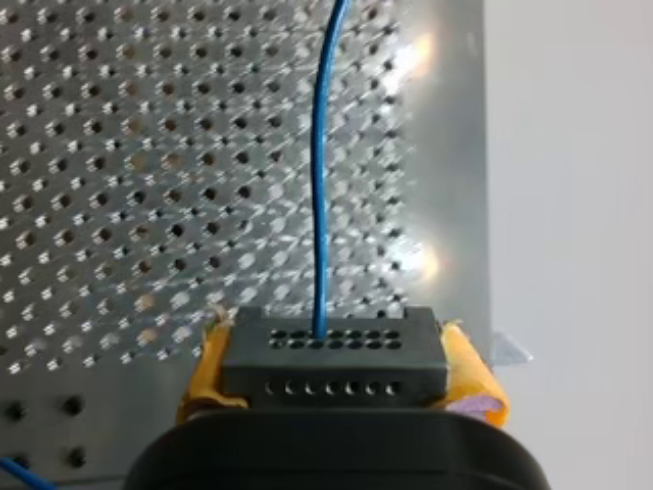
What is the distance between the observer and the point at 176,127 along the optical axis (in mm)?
352

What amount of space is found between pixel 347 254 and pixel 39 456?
0.211m

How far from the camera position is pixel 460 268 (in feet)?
1.259

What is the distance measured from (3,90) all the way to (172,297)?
0.144 metres

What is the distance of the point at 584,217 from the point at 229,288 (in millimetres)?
244

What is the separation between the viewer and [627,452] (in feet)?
1.453

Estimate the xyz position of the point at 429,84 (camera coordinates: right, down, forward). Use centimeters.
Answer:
(6.2, -9.7, 37.6)

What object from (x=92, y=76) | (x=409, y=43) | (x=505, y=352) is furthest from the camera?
(x=505, y=352)

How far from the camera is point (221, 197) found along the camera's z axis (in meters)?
0.357

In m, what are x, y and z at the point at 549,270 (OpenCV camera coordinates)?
(0.151, 0.017, 0.416)

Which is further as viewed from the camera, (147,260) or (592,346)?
(592,346)

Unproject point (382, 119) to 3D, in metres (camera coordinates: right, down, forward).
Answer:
(0.034, -0.075, 0.372)

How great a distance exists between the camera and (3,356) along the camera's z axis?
13.44 inches

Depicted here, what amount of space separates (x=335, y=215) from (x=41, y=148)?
169 mm

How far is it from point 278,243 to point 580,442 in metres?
0.261

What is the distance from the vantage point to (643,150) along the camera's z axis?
42.5cm

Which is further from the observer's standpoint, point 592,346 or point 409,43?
point 592,346

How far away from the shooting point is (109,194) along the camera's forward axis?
34.8 cm

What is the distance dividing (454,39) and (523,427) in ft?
0.856

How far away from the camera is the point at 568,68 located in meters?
0.414

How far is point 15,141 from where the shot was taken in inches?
13.33

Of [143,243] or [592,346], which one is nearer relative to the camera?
[143,243]

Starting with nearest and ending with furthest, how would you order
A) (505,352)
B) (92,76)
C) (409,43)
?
(92,76) → (409,43) → (505,352)
